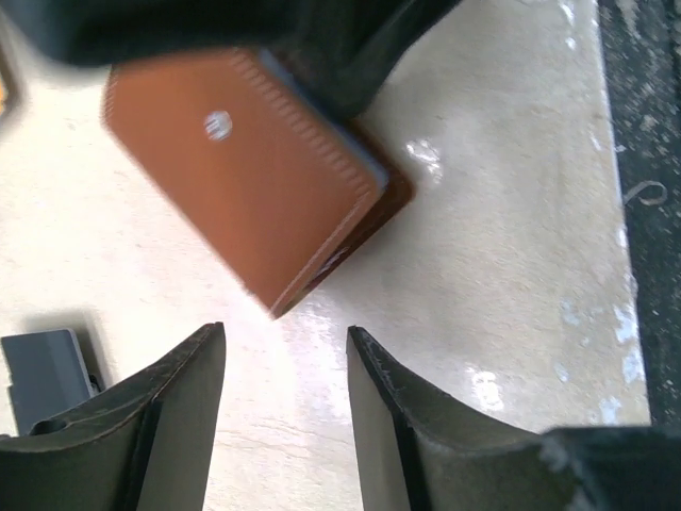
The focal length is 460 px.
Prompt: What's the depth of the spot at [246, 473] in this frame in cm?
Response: 20.9

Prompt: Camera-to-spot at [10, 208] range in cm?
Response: 22.0

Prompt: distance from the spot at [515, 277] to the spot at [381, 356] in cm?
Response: 6.9

